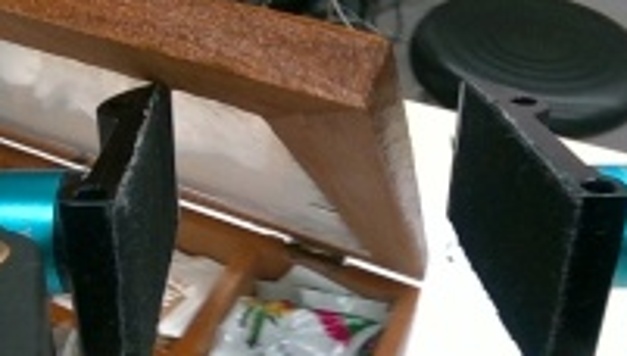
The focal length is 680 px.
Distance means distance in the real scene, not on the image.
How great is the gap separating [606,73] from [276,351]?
77.9 centimetres

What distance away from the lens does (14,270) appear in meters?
0.068

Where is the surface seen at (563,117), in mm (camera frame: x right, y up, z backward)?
(302, 74, -852)

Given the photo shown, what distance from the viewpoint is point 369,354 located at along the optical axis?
0.770ft

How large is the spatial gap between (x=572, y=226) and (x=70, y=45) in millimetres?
91

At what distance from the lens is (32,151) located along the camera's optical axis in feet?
0.954

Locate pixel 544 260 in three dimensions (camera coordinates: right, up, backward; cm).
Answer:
(2.9, -1.1, -8.9)

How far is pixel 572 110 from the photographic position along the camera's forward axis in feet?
2.781

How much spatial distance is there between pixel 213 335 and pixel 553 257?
6.63 inches

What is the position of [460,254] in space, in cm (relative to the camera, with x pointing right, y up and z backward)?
(7.0, -3.7, -33.6)

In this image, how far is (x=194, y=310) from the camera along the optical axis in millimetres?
243

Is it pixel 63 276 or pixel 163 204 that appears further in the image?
pixel 163 204

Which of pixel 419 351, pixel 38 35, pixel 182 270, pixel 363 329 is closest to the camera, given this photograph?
pixel 38 35

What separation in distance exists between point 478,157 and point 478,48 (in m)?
0.834

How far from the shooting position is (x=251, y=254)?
261mm

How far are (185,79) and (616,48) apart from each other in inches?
36.38

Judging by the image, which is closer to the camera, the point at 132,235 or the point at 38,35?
the point at 132,235

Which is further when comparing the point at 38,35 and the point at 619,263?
the point at 38,35

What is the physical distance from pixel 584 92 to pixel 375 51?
817mm

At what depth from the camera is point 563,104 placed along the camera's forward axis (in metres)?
0.843

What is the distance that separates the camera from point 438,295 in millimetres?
316

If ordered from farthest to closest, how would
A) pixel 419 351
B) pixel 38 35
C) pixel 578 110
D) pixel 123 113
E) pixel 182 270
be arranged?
pixel 578 110
pixel 419 351
pixel 182 270
pixel 38 35
pixel 123 113

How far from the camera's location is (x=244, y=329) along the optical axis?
239mm
